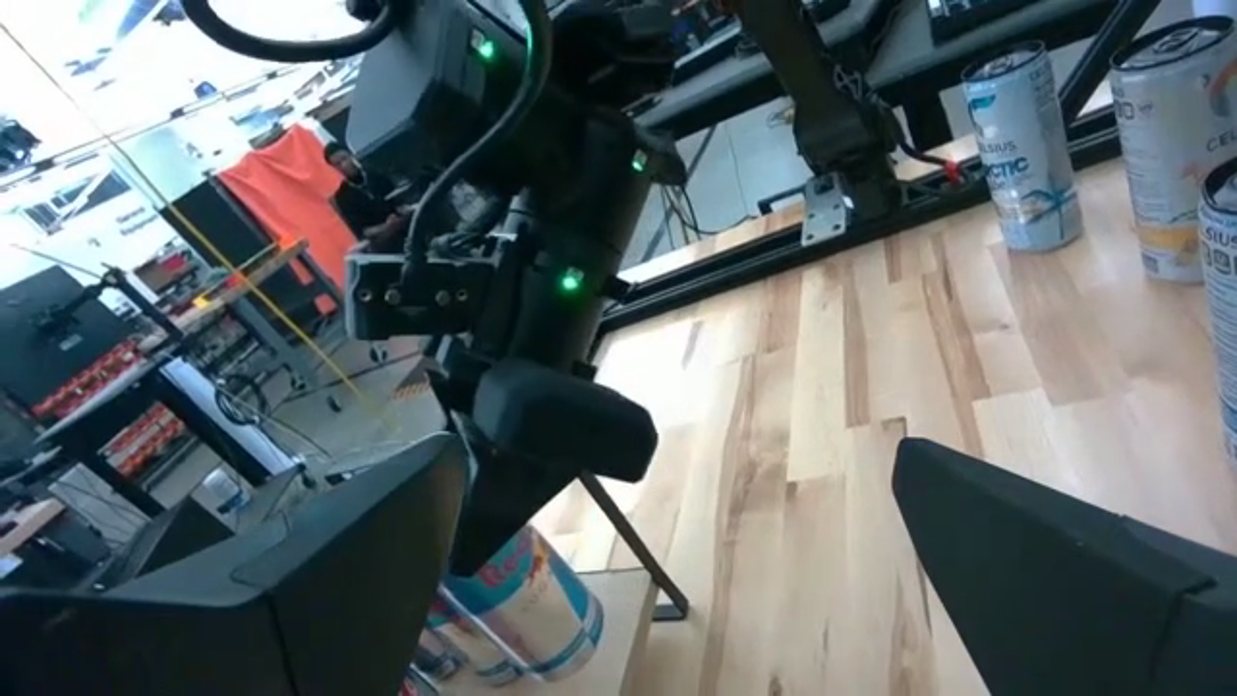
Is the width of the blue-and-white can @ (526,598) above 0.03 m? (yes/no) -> Yes
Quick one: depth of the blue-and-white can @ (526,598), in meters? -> 0.292 m
